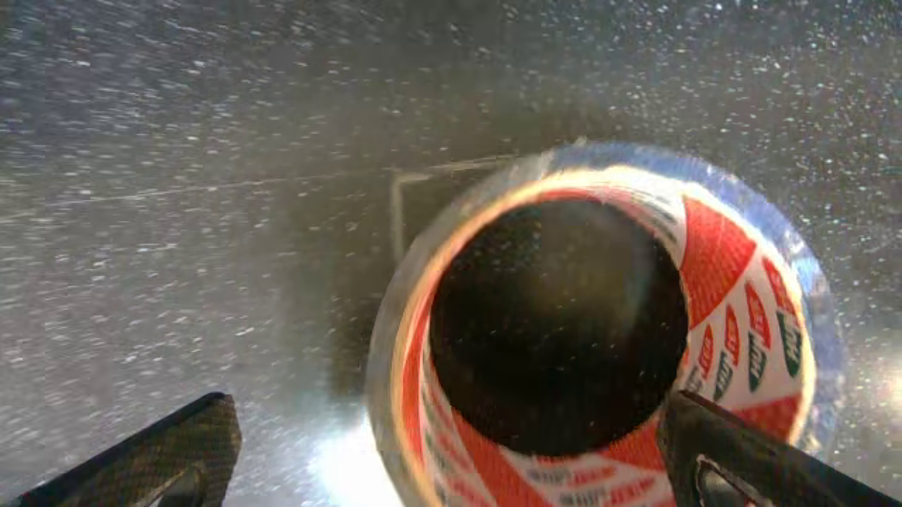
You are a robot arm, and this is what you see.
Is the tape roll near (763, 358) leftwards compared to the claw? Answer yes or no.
no
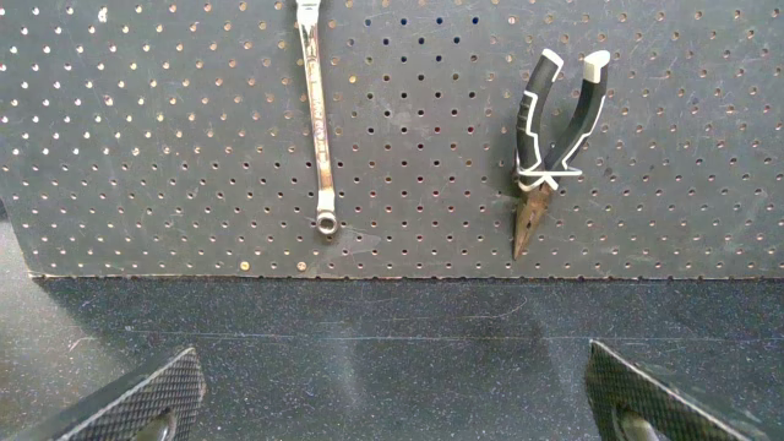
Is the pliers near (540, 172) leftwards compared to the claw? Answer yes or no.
no
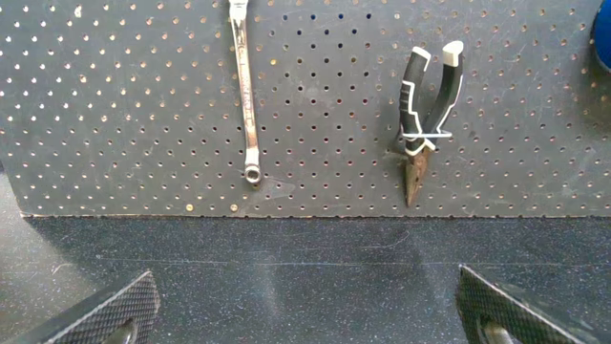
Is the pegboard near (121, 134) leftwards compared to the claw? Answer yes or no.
yes
